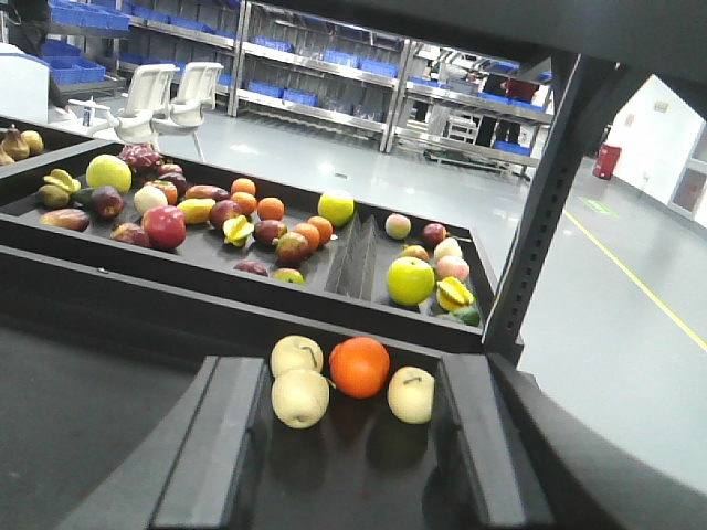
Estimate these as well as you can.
<question>how far the pale apple at x=411, y=389 from the orange at x=359, y=361
Options: 2 cm | 4 cm | 9 cm | 18 cm</question>
<answer>9 cm</answer>
<question>How broad is the orange at x=359, y=361?
Options: 16 cm | 3 cm | 9 cm | 5 cm</question>
<answer>9 cm</answer>
